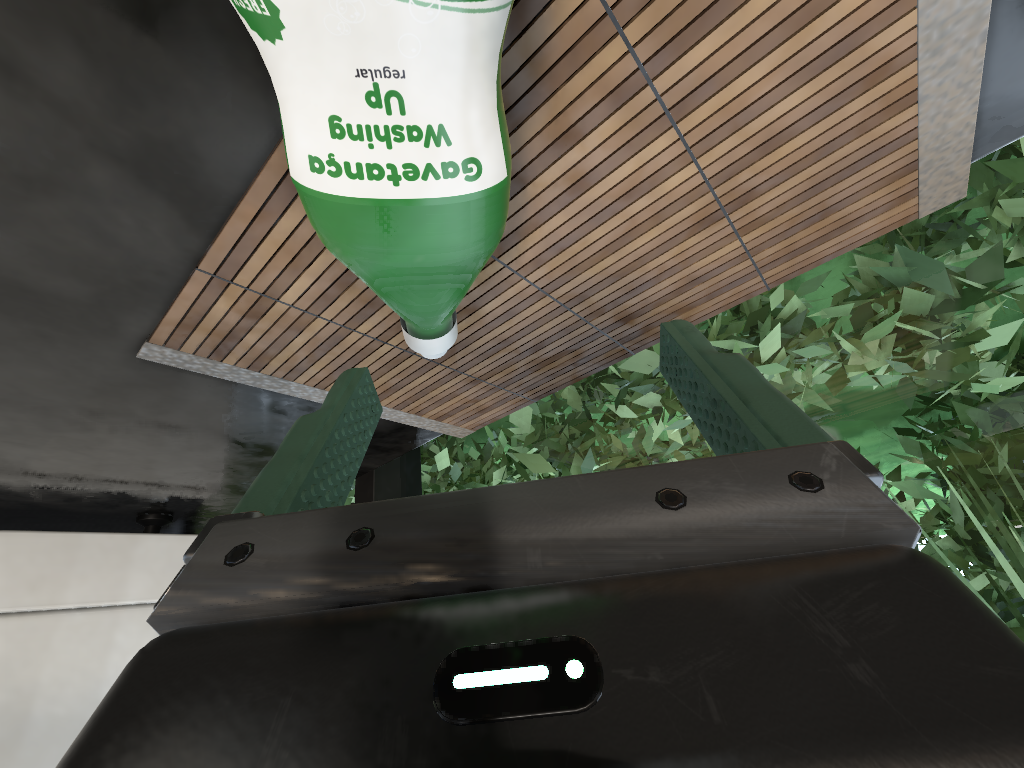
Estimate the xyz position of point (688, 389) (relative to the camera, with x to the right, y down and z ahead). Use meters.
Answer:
(0.054, 0.002, 0.134)

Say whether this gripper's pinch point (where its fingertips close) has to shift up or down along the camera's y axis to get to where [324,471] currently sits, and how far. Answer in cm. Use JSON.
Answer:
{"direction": "down", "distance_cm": 3.0}

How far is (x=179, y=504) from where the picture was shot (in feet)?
1.836

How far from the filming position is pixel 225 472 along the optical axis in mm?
483

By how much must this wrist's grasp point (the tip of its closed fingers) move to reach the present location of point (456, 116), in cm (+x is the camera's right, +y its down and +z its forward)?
(-1.7, -7.2, -3.6)

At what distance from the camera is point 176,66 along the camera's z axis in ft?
0.487

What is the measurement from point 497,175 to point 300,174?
6.4 cm

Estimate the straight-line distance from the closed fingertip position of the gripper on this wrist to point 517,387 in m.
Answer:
0.224

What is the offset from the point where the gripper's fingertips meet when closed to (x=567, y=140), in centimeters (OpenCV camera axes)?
(2.3, -9.8, 2.4)

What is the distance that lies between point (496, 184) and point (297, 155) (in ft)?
0.207

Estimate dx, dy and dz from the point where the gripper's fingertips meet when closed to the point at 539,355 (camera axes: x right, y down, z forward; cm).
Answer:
(2.0, -1.6, 18.0)

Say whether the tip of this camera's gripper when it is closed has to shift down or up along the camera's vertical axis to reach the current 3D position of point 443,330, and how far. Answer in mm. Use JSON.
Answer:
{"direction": "up", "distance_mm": 23}

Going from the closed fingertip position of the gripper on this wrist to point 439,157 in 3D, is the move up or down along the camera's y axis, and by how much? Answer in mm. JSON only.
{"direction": "up", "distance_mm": 64}

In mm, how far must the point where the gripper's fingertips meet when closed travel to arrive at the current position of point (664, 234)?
140

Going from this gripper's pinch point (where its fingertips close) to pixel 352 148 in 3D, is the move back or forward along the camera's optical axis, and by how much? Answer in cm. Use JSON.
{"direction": "back", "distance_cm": 3.3}

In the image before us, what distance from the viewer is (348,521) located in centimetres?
7.6

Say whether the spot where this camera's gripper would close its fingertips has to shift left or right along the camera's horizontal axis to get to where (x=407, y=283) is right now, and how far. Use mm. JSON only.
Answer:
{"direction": "left", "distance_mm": 45}

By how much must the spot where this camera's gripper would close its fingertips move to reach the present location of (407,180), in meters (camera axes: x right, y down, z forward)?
(-0.034, -0.059, -0.024)

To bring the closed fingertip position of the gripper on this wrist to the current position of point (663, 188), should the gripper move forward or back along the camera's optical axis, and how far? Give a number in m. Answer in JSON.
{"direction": "forward", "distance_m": 0.053}

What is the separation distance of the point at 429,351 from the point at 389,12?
0.155 meters
